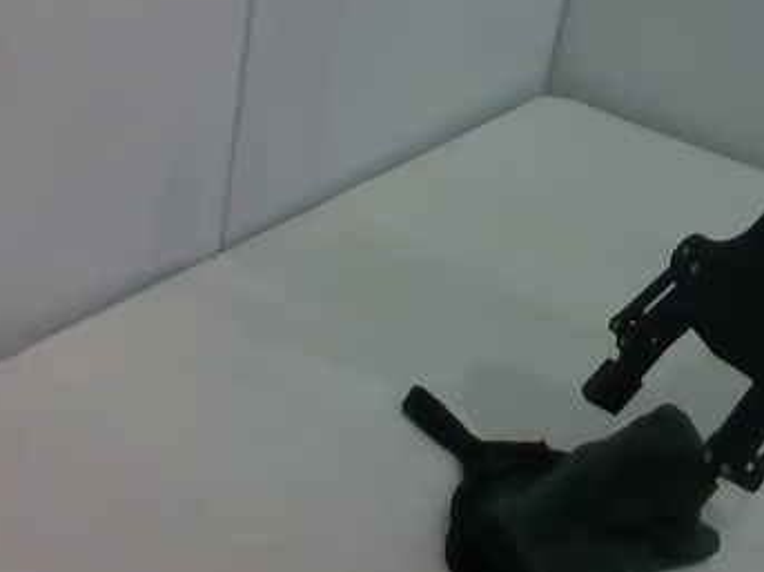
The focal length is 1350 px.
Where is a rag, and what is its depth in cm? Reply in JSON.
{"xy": [582, 519], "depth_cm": 49.8}
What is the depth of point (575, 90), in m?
0.97
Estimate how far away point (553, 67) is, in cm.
97.1
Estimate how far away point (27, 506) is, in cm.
46.8
